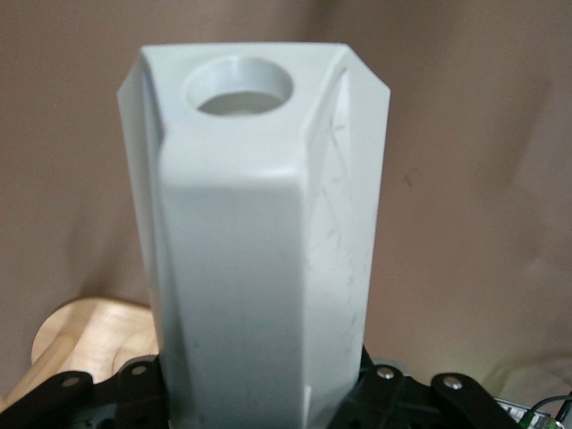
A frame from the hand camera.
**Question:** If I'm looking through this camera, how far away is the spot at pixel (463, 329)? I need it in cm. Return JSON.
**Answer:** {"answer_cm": 57.0}

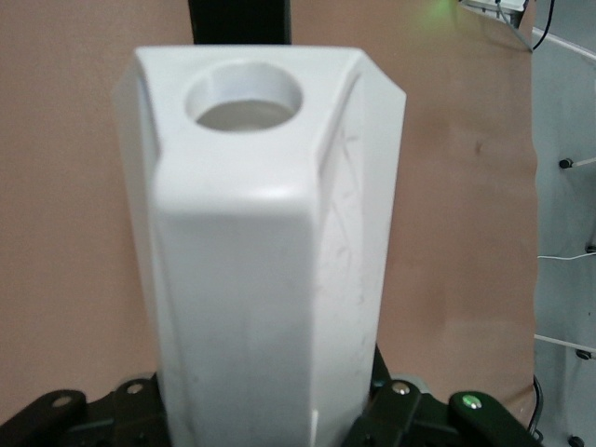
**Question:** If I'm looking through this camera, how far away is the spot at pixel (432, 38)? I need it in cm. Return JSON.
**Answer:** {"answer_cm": 64.6}

